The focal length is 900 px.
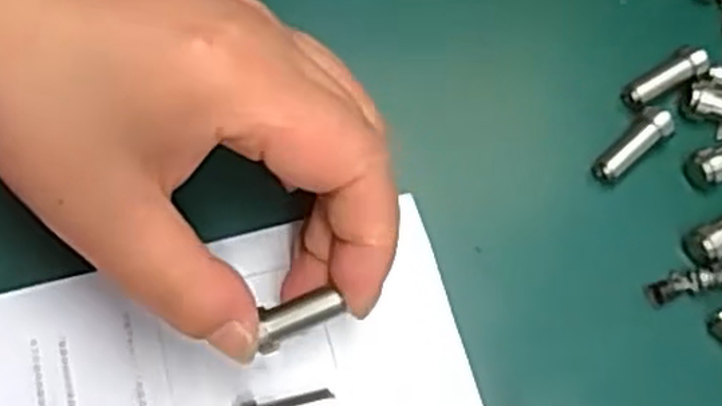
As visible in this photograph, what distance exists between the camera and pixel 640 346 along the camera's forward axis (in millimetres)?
269

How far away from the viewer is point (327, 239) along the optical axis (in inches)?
9.30

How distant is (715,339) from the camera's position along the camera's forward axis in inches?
10.58

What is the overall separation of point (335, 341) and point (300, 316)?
30 mm

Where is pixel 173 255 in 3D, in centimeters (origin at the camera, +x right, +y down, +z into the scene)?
(-4.5, 1.2, 21.3)

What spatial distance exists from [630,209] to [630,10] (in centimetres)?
6.9

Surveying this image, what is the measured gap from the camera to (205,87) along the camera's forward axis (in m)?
0.20

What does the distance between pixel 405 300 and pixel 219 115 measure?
0.290 ft

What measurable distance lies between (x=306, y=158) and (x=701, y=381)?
0.14m

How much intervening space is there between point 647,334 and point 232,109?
0.469 feet

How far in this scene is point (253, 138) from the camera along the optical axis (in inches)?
7.90

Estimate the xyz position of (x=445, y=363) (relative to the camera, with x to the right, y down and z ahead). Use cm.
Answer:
(2.2, 4.3, 25.8)

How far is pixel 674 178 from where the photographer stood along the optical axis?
0.28 metres

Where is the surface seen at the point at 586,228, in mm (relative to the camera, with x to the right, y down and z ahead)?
(66, 7, 278)

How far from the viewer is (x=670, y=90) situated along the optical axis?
286 millimetres

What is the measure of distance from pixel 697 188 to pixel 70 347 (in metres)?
0.19

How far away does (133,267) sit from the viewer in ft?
0.69

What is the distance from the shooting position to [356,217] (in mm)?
213
